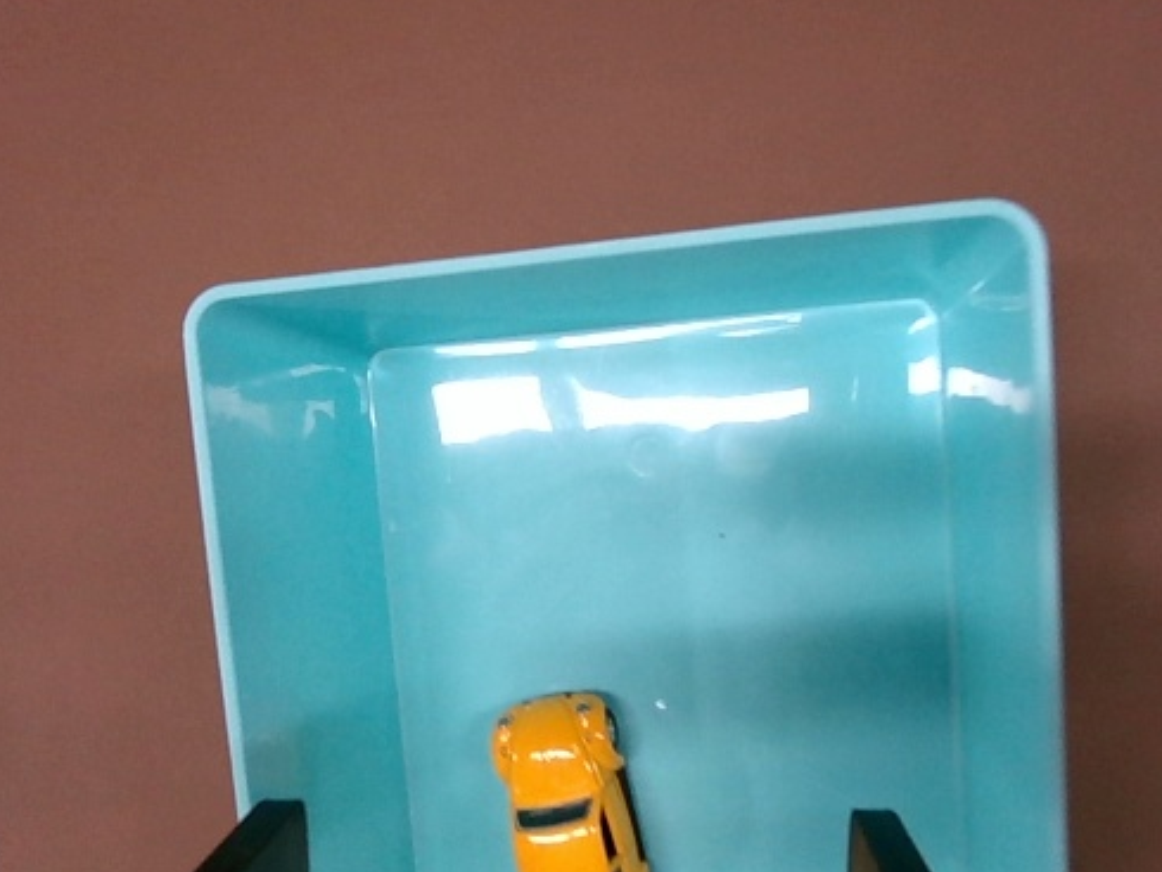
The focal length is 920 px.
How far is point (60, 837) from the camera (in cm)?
41.1
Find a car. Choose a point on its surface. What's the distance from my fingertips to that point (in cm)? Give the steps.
Where the fingertips would meet: pixel (580, 861), depth ≈ 16.4 cm
Car: pixel (560, 764), depth ≈ 33.9 cm
Ahead = object depth - fingertip depth = 33.9 - 16.4 = 17.5 cm
Right of the fingertips ≈ -1.8 cm
Down from the fingertips ≈ 3.0 cm
Distance = sqrt(ahead^2 + right^2 + down^2) = sqrt(17.5^2 + (-1.8)^2 + 3.0^2) = 17.8 cm
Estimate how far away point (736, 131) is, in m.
0.34
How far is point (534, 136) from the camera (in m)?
0.35
